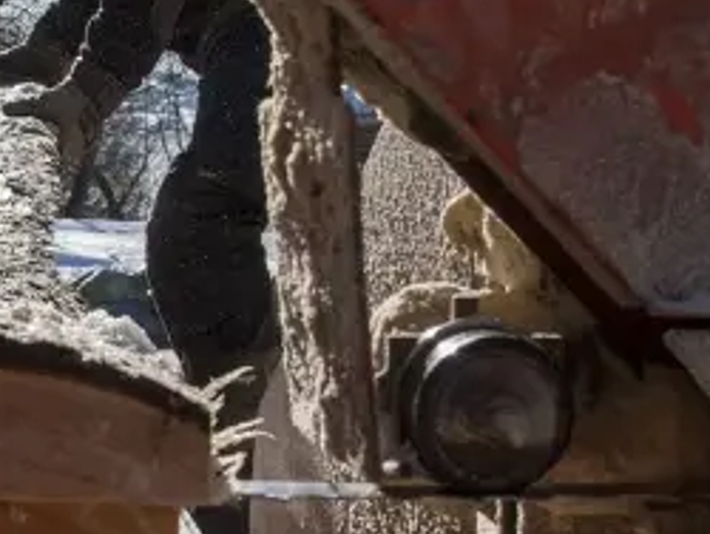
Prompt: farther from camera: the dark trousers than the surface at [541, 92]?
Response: Yes.

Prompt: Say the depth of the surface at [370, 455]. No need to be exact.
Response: 2.4 m.

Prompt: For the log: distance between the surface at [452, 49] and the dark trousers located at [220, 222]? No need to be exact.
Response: 2.5 m.

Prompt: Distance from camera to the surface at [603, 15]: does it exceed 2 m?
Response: Yes.

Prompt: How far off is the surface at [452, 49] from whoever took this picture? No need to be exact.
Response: 2.3 m.

